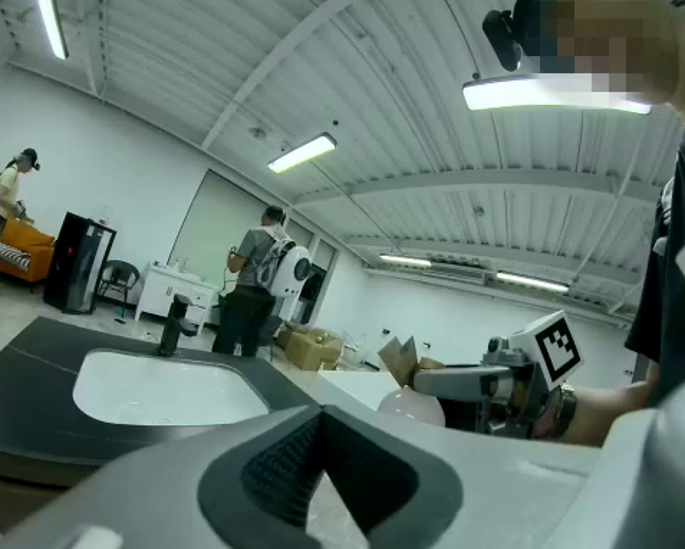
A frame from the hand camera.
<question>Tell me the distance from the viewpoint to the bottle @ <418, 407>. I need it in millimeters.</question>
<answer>199 millimeters</answer>
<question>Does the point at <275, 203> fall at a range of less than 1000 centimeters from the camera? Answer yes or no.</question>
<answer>yes</answer>
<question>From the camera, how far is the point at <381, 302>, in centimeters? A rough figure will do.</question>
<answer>517 centimeters</answer>
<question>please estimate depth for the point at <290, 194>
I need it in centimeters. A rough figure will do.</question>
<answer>386 centimeters</answer>
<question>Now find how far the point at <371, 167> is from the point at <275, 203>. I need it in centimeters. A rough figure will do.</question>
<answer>213 centimeters</answer>
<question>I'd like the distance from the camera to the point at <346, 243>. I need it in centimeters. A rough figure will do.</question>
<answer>482 centimeters</answer>
